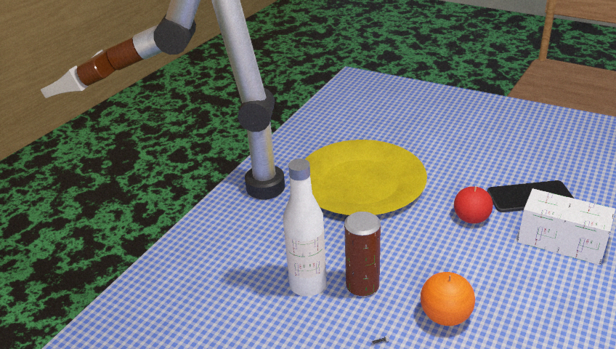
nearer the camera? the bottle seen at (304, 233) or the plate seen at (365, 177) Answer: the bottle
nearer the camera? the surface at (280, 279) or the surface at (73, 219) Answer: the surface at (280, 279)
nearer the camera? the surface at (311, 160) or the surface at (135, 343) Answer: the surface at (135, 343)
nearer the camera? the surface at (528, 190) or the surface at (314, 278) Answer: the surface at (314, 278)
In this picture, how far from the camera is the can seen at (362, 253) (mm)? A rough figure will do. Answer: 917 mm
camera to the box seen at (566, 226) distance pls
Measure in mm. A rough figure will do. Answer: 993 mm
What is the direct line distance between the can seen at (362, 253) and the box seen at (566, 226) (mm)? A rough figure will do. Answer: 341 mm
